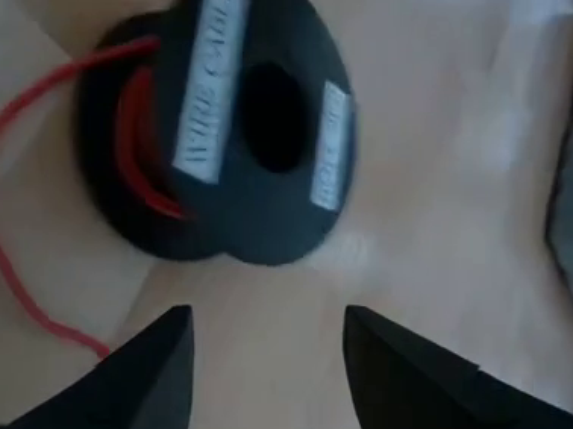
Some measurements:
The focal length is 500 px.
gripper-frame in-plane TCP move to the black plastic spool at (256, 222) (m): left: 0.00, up: 0.02
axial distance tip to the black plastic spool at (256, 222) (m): 0.01
